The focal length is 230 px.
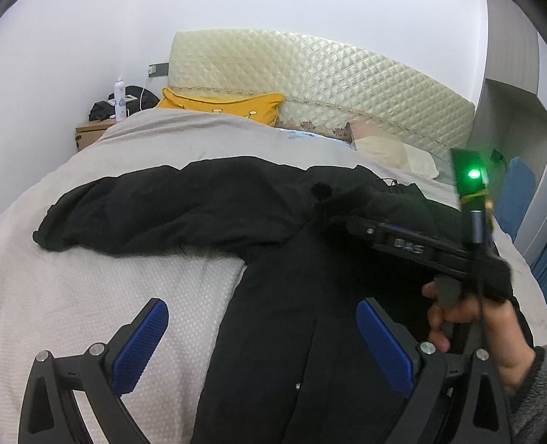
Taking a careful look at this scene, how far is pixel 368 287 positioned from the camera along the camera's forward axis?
0.26m

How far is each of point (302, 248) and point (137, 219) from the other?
0.24 metres

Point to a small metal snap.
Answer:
(297,385)

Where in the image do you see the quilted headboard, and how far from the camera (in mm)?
(322, 86), 946 mm

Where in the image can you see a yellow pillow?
(226,105)

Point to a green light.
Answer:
(473, 175)

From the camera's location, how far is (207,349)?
0.20m

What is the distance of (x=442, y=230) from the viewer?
271 mm

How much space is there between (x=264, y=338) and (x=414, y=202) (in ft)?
0.90

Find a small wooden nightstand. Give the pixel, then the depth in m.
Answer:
[88, 131], 0.815 m

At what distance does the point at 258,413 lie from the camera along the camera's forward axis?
137mm

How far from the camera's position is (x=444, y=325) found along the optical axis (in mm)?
153

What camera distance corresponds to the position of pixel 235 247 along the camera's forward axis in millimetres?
297

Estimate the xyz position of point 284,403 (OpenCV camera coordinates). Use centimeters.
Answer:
(1.1, 15.1, 14.7)

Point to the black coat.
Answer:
[200,212]

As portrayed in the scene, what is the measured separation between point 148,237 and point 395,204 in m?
0.35

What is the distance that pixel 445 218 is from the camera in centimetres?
28.7

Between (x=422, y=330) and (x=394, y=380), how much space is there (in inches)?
7.73

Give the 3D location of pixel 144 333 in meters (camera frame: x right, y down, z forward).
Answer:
(-0.054, 0.047, 0.078)

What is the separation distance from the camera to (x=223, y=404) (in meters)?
0.14

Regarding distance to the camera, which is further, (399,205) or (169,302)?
(399,205)

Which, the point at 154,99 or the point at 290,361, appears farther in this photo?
the point at 154,99

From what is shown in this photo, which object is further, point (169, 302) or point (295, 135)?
point (295, 135)
